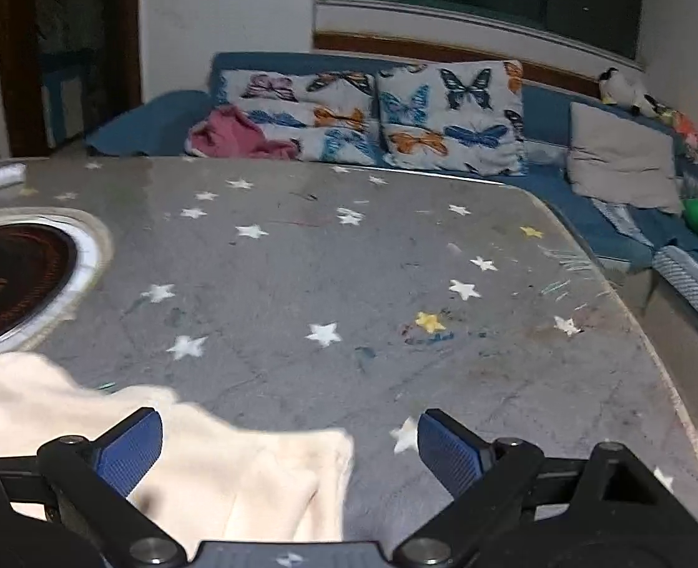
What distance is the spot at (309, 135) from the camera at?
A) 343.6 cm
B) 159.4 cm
B
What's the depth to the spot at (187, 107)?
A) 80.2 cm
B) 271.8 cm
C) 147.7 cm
C
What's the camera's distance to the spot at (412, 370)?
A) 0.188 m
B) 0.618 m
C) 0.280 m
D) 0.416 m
C
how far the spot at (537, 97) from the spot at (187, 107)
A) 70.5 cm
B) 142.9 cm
B
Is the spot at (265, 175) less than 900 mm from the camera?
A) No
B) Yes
B
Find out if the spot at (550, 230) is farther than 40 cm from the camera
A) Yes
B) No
A
